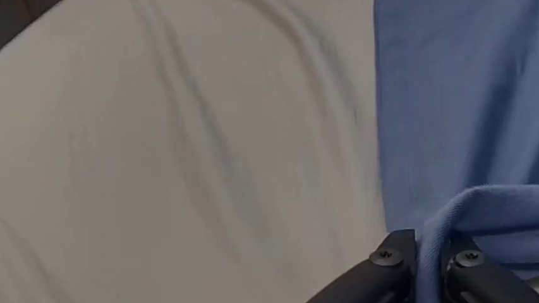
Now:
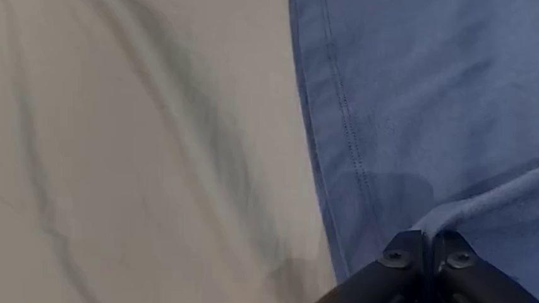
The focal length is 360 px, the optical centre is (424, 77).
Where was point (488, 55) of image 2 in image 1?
[489, 24]
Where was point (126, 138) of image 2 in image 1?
[265, 41]
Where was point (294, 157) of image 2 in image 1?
[374, 51]
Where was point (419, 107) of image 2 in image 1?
[447, 38]
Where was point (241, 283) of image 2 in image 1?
[327, 92]
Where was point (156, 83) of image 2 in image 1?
[290, 23]
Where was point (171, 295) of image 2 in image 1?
[275, 98]
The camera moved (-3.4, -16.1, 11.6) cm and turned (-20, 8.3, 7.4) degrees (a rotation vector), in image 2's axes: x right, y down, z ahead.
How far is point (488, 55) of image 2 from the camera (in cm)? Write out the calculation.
Match in image 1: (489, 24)
Lens distortion: small
Without the rotation = (489, 24) rotated by (20, -8.3, -7.4) degrees = (424, -121)
Parallax in y = -121 - 55 = -176 px
Pixels from centre = -121 - 77 = -198 px
Depth = (focal length · move down - pixels from centre · move ahead) / parallax = (360 · (-16.1) - (-198) · 11.6) / (-176) = (-5796 - (-2296.8)) / (-176) = -3499.2 / (-176) = 19.9 cm
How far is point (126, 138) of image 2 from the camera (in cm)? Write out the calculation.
Match in image 1: (265, 41)
Lens distortion: too large to triangulate
Estimated depth ≈ 17.2 cm
